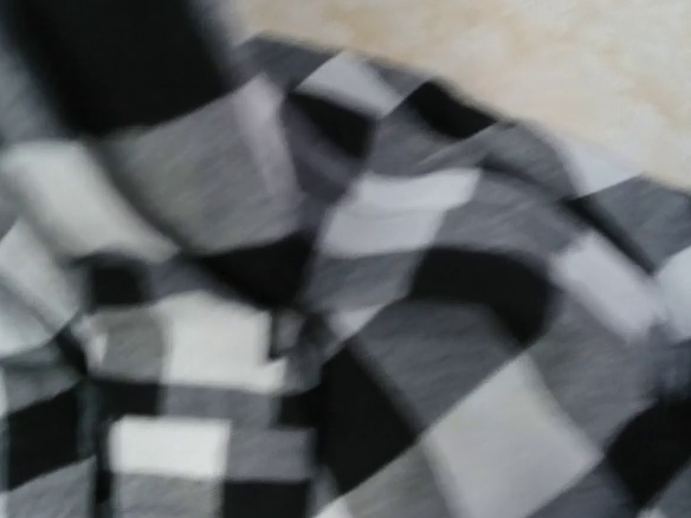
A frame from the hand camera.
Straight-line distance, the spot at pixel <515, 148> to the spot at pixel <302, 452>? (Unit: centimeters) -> roughly 13.1 cm
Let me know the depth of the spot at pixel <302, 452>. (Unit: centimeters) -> roughly 18.0 cm
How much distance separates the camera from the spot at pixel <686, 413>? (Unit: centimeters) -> roughly 19.1 cm
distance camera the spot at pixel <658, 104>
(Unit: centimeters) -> roughly 24.7 cm
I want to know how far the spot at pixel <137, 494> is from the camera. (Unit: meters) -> roughly 0.186 m
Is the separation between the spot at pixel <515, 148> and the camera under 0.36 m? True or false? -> true
